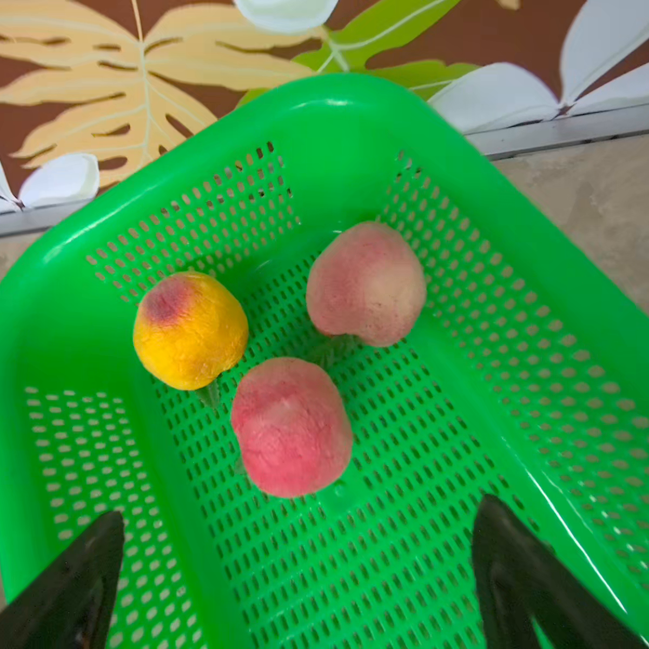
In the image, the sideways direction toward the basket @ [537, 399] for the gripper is right.
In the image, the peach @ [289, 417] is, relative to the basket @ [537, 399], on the left.
